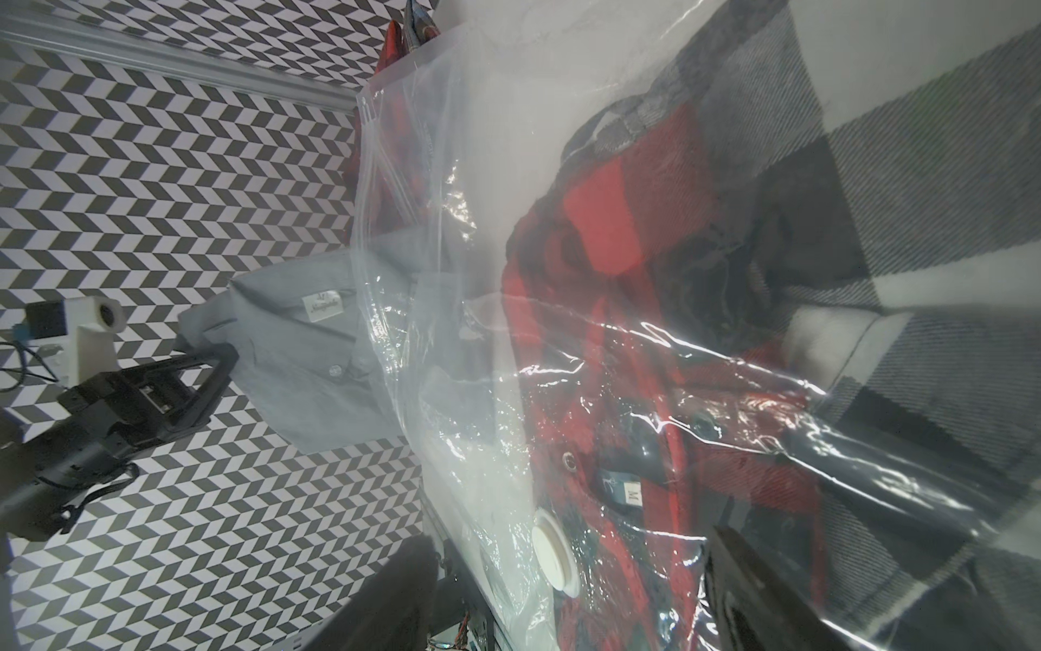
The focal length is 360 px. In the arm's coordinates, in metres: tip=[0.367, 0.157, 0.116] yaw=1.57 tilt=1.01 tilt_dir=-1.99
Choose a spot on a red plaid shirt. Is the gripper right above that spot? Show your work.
Red plaid shirt: at (670, 412)
Going straight down, the gripper lands at: (716, 465)
Error right in the image ≈ -0.017 m
Error up in the image ≈ 0.015 m
Image right, in the arm's axes = (cos(yaw), sin(yaw)) = (cos(1.57), sin(1.57)) = (0.001, 1.000)
Image up, in the arm's axes = (-sin(yaw), cos(yaw)) = (-1.000, 0.001)
Move = error right × image right + error up × image up = -0.017 × (0.001, 1.000) + 0.015 × (-1.000, 0.001) = (-0.015, -0.017) m
Target = tip + move = (0.367, 0.157) + (-0.015, -0.017) = (0.352, 0.140) m
Length of the move = √((-0.015)² + (-0.017)²) = 0.023 m
Lined up (within 0.02 m)? 0.023 ≥ 0.02, so no
